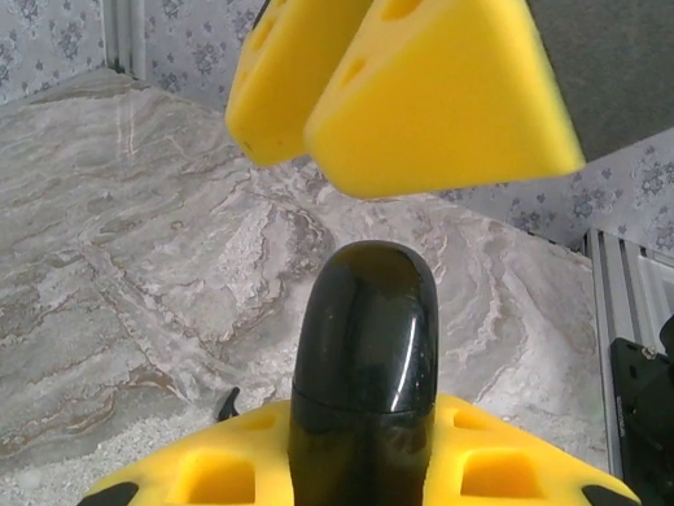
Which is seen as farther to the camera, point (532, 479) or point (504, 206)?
point (504, 206)

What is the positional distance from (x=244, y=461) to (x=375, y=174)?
4.7 cm

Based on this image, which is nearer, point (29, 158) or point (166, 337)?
point (166, 337)

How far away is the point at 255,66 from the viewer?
0.121 meters

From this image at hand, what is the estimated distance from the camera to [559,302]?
551 millimetres

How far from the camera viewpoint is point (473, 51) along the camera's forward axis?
0.215ft

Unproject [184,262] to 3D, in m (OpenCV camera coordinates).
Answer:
(-0.141, 0.009, 0.474)

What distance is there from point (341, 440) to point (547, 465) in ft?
0.090

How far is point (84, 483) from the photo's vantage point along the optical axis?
316 millimetres

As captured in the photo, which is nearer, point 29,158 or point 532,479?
point 532,479

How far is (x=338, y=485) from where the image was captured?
0.214 ft

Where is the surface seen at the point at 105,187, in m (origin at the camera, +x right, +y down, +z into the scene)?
(-0.240, -0.068, 0.529)

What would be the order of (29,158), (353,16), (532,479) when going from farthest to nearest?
1. (29,158)
2. (353,16)
3. (532,479)

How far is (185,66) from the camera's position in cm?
76.9

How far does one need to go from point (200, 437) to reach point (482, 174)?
0.058 m

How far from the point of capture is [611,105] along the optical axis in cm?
7.5

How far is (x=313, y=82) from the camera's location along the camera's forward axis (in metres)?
0.126

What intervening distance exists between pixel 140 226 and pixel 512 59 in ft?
1.579

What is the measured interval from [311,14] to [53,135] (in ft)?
1.827

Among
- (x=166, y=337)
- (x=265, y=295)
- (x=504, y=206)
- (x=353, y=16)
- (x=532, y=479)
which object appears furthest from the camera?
(x=504, y=206)

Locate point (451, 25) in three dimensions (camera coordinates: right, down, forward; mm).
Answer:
(15, -29, 64)

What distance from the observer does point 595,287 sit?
0.588 m
